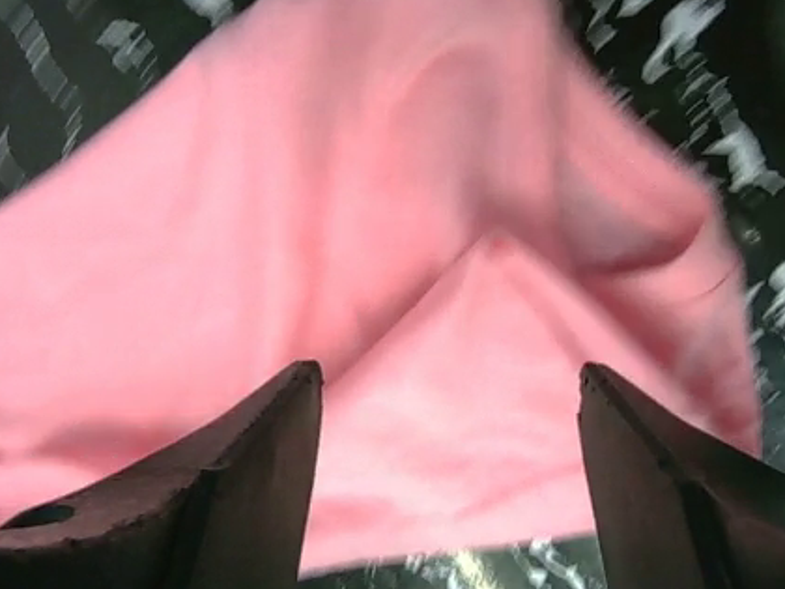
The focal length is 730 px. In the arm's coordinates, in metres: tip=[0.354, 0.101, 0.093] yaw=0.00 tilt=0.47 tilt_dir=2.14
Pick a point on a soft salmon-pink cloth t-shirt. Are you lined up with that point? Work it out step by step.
Soft salmon-pink cloth t-shirt: pixel (385, 184)
Where the gripper would land: (506, 254)
Offset right in the image ≈ -0.040 m
Offset up in the image ≈ 0.012 m
Image right, in the arm's axes = (cos(yaw), sin(yaw)) = (cos(0.00), sin(0.00)) = (1.000, 0.000)
Image up, in the arm's axes = (-sin(yaw), cos(yaw)) = (0.000, 1.000)
Move = offset right × image right + offset up × image up = -0.040 × (1.000, 0.000) + 0.012 × (0.000, 1.000) = (-0.040, 0.012) m
Goal = tip + move = (0.354, 0.101) + (-0.040, 0.012) = (0.314, 0.113) m
Distance to move = √((-0.040)² + 0.012²) = 0.042 m
Lined up (within 0.02 m)? 0.042 ≥ 0.02, so no
